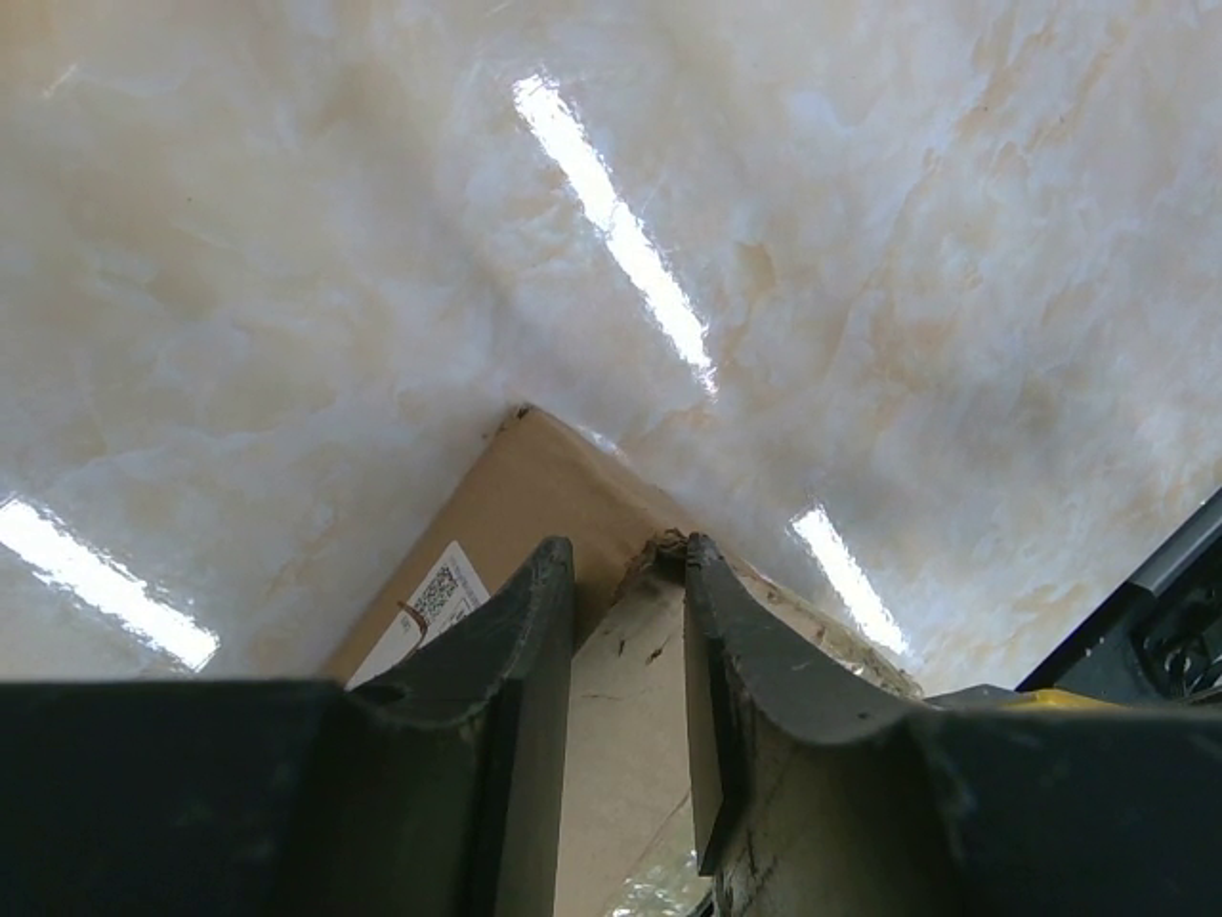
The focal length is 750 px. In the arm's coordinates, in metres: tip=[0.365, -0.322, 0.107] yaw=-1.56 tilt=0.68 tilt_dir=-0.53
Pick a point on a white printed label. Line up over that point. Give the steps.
White printed label: at (451, 591)
Going straight down, the gripper lands at: (625, 555)
Offset right in the picture ~ -0.028 m
Offset up in the picture ~ -0.029 m
Picture right, in the arm's axes = (cos(yaw), sin(yaw)) = (cos(-1.56), sin(-1.56)) = (0.011, -1.000)
Picture up, in the arm's axes = (-sin(yaw), cos(yaw)) = (1.000, 0.011)
Move = offset right * picture right + offset up * picture up = -0.028 * (0.011, -1.000) + (-0.029) * (1.000, 0.011) = (-0.029, 0.028) m
New position = tip + move = (0.365, -0.322) + (-0.029, 0.028) = (0.336, -0.294) m
Distance to move = sqrt((-0.029)**2 + 0.028**2) = 0.040 m
Already lined up (within 0.02 m)? 0.040 >= 0.02, so no
